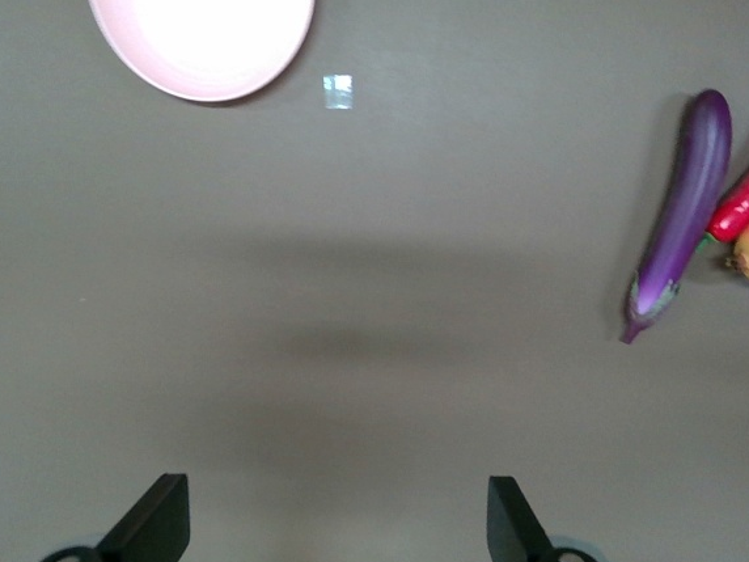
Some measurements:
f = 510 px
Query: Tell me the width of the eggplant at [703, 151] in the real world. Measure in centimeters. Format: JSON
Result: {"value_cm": 4.0}
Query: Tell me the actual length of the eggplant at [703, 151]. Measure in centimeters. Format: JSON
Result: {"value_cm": 22.3}
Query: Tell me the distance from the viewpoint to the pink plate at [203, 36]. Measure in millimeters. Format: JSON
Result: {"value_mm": 468}
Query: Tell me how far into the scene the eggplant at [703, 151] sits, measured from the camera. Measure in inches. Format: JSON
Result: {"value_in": 18.0}
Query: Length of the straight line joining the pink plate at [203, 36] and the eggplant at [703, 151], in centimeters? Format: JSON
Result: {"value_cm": 47.1}
